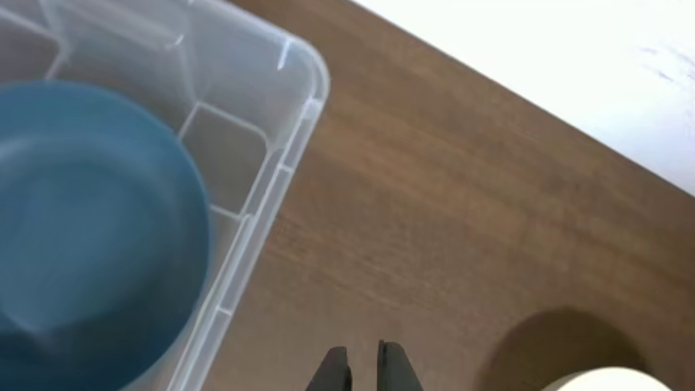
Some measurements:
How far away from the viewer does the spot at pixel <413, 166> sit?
42.5 centimetres
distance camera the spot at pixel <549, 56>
40.3 centimetres
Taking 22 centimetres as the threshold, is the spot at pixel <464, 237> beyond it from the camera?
Yes
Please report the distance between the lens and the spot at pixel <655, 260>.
47.6 centimetres
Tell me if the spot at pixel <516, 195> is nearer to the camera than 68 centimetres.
Yes
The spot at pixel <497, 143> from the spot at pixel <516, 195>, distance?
5.3 centimetres
